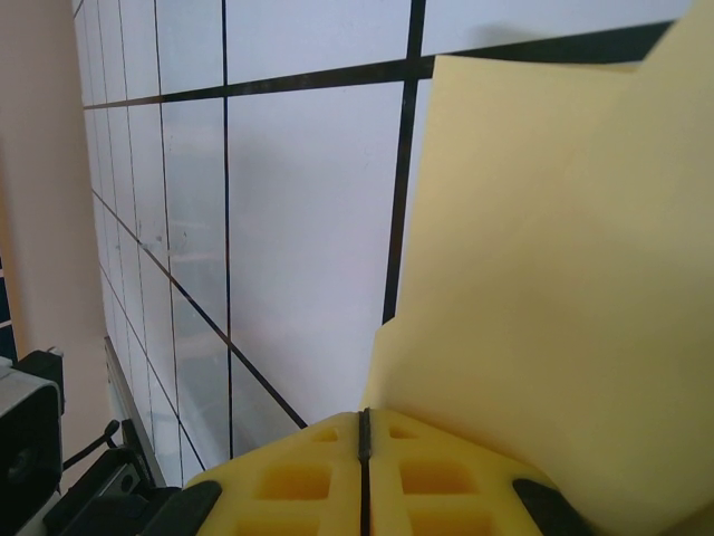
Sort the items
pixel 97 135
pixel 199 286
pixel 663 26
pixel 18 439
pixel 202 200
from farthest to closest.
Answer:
pixel 97 135 → pixel 199 286 → pixel 202 200 → pixel 18 439 → pixel 663 26

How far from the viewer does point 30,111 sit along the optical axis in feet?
1.802

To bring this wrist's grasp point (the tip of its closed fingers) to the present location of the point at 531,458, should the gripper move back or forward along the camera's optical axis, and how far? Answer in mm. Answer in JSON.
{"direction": "back", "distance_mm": 25}

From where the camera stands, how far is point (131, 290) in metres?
0.403

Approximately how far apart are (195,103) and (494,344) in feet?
0.556

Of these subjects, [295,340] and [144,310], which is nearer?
[295,340]

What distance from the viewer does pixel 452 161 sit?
7.7 cm

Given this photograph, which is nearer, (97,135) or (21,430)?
(21,430)

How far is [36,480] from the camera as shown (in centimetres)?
11.7

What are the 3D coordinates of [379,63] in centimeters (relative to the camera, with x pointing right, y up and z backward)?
(0.5, 4.2, -8.9)

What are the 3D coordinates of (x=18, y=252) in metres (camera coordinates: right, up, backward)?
(-0.450, 0.026, -0.580)

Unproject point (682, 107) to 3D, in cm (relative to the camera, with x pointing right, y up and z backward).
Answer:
(3.6, 1.8, -4.9)

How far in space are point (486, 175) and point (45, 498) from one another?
0.143 meters

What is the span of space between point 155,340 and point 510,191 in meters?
0.318

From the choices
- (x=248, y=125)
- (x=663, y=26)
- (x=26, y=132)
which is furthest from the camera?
(x=26, y=132)

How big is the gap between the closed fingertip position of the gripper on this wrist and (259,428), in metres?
0.090

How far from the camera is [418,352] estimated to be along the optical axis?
0.282ft

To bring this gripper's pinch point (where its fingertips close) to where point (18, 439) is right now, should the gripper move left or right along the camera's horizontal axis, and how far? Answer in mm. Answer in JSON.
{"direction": "left", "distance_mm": 85}

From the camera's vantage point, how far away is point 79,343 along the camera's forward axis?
2.135 ft

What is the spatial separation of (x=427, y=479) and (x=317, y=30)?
0.330 feet

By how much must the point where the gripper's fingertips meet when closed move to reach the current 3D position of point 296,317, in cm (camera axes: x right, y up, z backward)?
(-2.0, 2.1, -4.0)

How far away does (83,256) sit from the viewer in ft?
2.032

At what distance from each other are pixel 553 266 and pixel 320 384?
80mm

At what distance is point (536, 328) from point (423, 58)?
5.1 cm

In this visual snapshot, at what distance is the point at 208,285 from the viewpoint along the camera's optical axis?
0.203 m

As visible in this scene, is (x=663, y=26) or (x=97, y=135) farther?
(x=97, y=135)

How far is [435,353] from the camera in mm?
82
